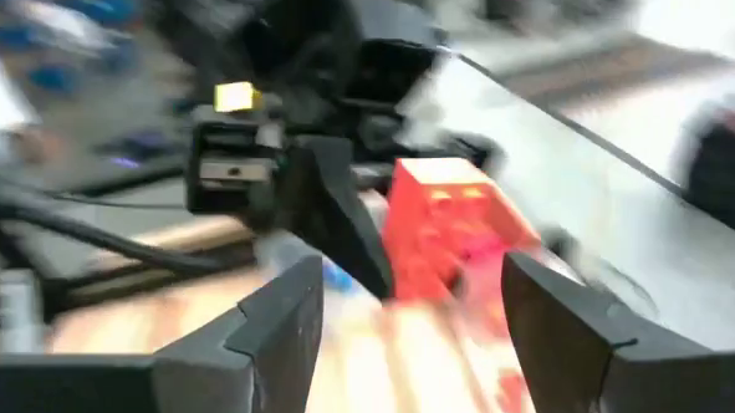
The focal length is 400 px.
The nearer to the camera, of point column 603, row 116 and the block at column 443, row 229, is the block at column 443, row 229.
Between point column 608, row 132 and point column 667, row 61, the more distant from the lens is point column 667, row 61.
The range from the camera to point column 204, row 136 is 0.2 metres.
The camera depth at point column 617, row 106 is 2.7 metres.
Looking through the camera, point column 42, row 117 is about 3.4 metres away.
Measured from the camera, point column 15, row 91 is 3.5 metres away.
The segment joining the block at column 443, row 229 and point column 603, row 116 has a length of 2.9 metres.
As the crow flies, point column 617, row 106 to point column 608, row 132 is 0.4 metres.
